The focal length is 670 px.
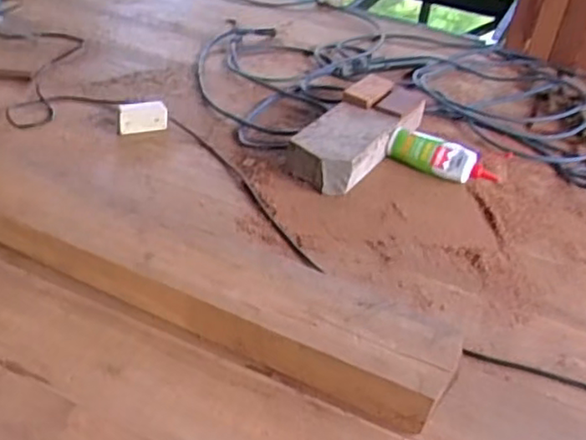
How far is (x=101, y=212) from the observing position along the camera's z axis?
1.04m

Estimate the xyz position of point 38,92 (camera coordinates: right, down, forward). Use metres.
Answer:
(-0.578, -0.289, 1.493)

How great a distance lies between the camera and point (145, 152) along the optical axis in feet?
4.41

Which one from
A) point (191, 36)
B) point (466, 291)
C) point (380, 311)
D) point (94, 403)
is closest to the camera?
point (94, 403)

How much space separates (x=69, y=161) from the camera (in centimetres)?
129.2

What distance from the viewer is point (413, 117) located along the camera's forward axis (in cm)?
144.3

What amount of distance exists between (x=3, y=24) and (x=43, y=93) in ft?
1.15

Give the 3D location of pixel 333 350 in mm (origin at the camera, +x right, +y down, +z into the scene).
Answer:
(54, 174, 891)

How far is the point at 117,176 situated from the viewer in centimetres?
127.4

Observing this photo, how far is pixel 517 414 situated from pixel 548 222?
49.3cm

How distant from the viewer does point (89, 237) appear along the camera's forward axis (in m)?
1.00

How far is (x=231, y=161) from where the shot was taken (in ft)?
4.43

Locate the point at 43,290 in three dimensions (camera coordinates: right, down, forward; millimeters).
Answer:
(-381, 108, 1001)

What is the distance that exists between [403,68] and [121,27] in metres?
0.78

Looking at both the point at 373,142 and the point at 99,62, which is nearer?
the point at 373,142

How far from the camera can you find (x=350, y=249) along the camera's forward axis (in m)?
1.17

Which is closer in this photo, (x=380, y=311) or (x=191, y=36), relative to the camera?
(x=380, y=311)

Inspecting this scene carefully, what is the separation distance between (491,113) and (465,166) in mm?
342

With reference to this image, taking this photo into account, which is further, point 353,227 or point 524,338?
point 353,227

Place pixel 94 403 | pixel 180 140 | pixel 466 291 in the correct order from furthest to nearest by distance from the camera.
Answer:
pixel 180 140 → pixel 466 291 → pixel 94 403

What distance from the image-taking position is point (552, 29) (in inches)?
70.51

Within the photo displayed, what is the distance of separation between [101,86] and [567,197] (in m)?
1.06

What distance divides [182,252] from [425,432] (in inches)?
16.94
